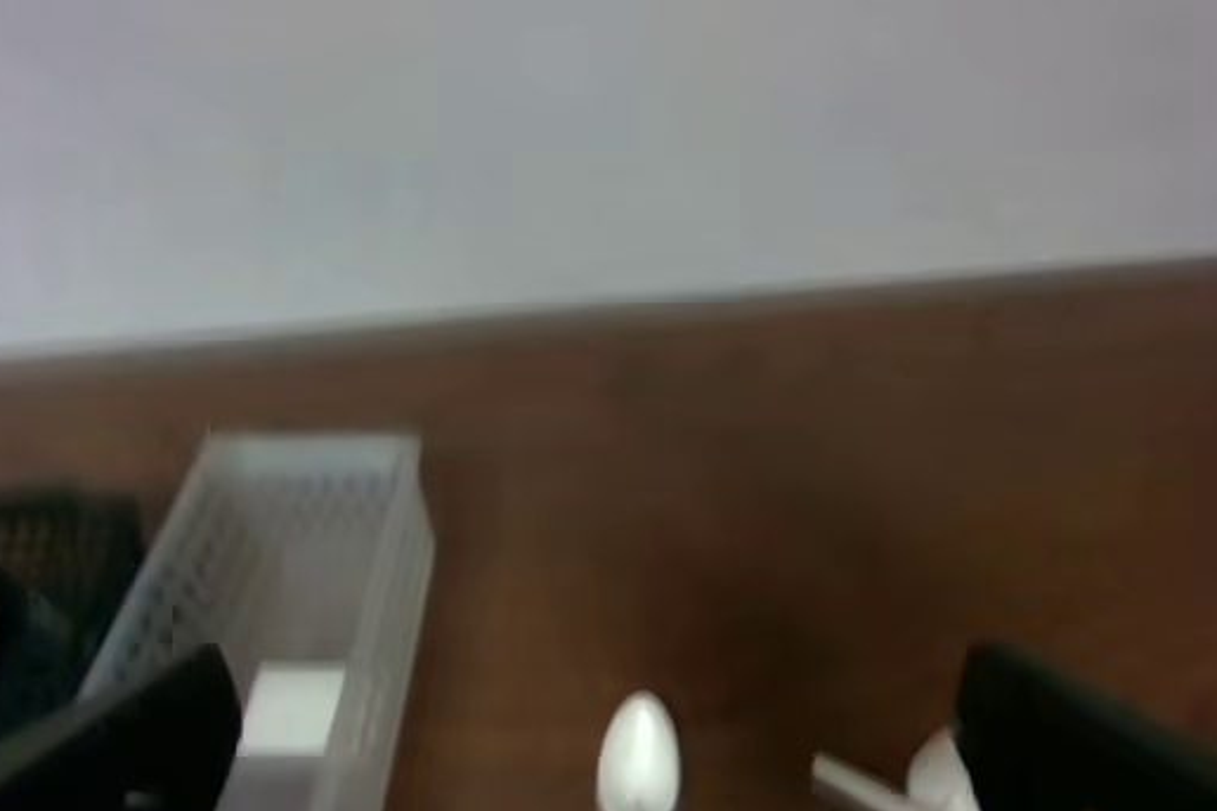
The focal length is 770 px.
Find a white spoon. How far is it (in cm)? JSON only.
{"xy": [639, 755], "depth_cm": 36.9}
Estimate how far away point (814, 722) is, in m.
0.378
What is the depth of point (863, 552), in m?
0.441
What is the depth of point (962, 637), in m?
0.401
